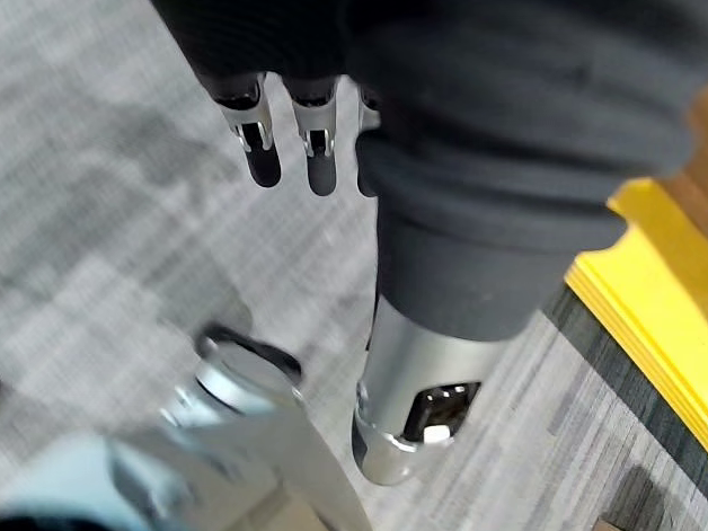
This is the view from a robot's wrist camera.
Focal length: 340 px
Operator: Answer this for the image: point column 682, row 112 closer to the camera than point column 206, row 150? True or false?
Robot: true
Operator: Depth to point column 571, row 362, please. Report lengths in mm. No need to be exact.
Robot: Estimated at 709 mm.
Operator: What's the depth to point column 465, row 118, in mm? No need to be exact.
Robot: It's 52 mm away.
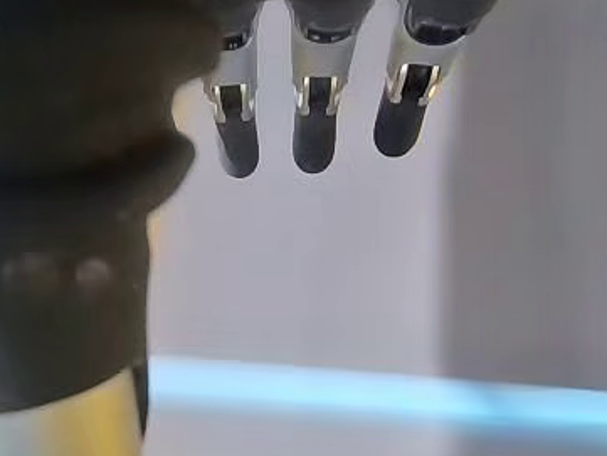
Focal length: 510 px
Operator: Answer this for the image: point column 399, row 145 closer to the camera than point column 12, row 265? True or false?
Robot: false
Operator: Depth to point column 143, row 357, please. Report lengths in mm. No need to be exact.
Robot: Estimated at 76 mm.
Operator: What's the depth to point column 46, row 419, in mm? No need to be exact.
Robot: It's 60 mm away.
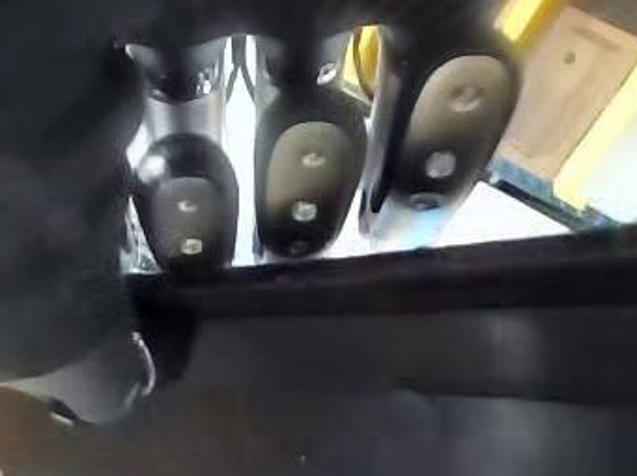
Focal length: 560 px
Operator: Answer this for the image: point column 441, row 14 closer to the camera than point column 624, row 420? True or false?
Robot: true
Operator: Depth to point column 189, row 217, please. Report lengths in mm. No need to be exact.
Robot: Estimated at 89 mm.
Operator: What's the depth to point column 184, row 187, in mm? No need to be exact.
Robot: It's 84 mm away.
